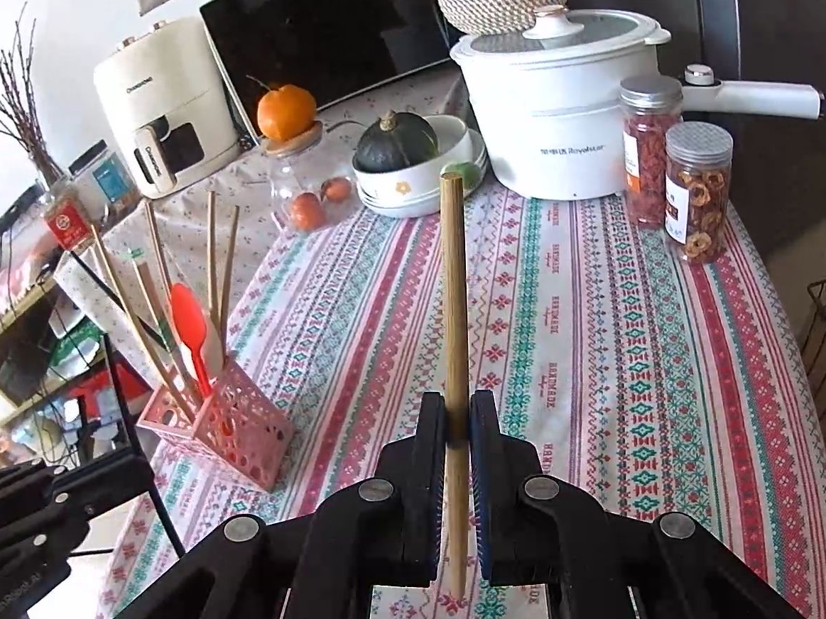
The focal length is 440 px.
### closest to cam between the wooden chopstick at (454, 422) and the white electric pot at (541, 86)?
wooden chopstick

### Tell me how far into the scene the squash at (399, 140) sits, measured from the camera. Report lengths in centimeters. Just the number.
48.3

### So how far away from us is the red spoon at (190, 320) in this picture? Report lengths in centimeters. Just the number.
23.2

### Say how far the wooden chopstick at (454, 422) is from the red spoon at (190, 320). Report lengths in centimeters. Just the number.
19.9

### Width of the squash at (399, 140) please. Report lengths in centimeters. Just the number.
9.6

